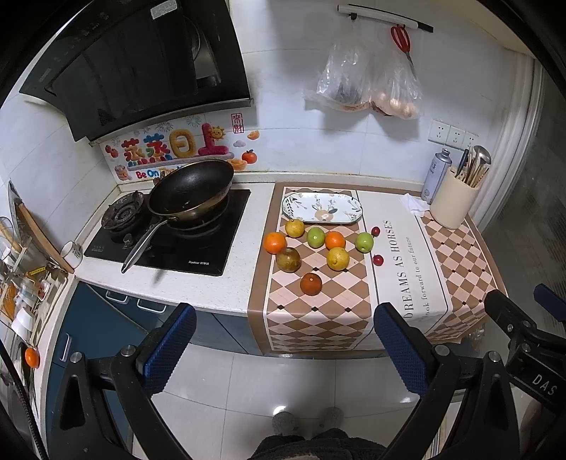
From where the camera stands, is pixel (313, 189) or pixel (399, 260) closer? pixel (399, 260)
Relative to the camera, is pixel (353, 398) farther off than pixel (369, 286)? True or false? true
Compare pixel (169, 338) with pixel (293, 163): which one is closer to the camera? pixel (169, 338)
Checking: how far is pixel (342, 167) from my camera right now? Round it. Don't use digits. eighty centimetres
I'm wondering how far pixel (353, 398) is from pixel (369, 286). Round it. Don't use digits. eighty-four centimetres
